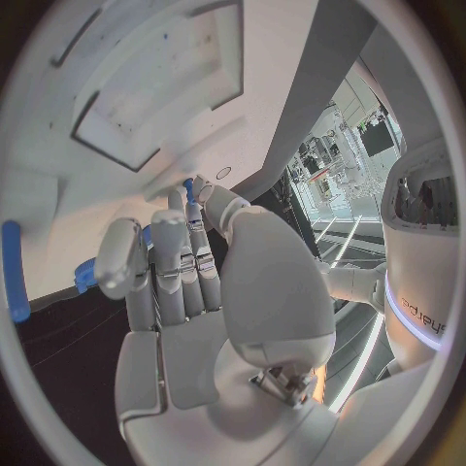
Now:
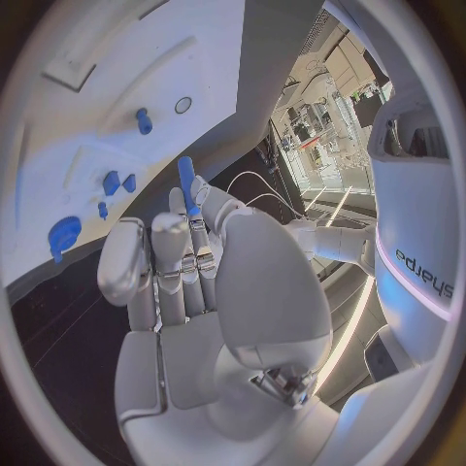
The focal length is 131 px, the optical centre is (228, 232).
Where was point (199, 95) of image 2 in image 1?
[237, 162]
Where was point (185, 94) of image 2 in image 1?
[227, 165]
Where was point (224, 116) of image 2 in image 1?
[252, 172]
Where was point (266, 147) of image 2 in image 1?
[281, 187]
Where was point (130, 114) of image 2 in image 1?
[177, 182]
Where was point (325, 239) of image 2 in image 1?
[338, 280]
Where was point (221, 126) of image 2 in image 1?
[248, 180]
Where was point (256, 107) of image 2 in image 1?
[279, 160]
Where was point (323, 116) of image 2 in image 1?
[331, 148]
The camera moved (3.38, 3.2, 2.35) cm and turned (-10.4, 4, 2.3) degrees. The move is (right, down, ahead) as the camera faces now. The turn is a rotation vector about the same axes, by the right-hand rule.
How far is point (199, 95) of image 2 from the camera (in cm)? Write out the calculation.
Match in image 1: (237, 162)
Lens distortion: too large to triangulate
Depth ≈ 12.7 cm
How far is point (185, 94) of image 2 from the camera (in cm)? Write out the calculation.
Match in image 1: (227, 165)
Lens distortion: too large to triangulate
Depth ≈ 11.3 cm
